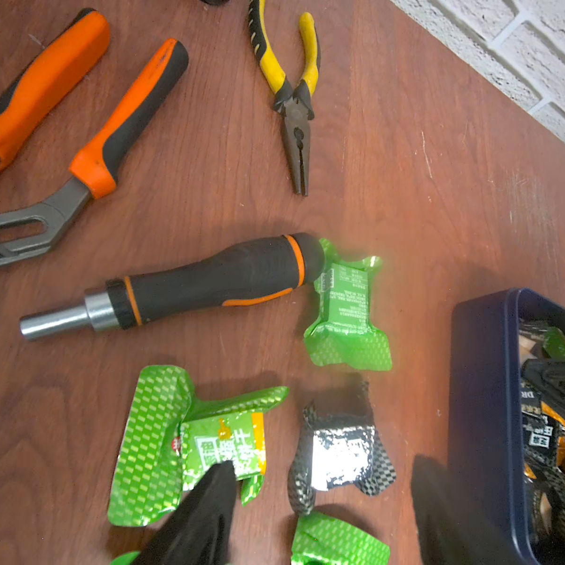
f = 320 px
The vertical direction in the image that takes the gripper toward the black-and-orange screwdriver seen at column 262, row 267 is up.
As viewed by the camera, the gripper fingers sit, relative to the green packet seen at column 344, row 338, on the left.
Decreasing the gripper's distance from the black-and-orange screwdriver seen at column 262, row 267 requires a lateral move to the left.
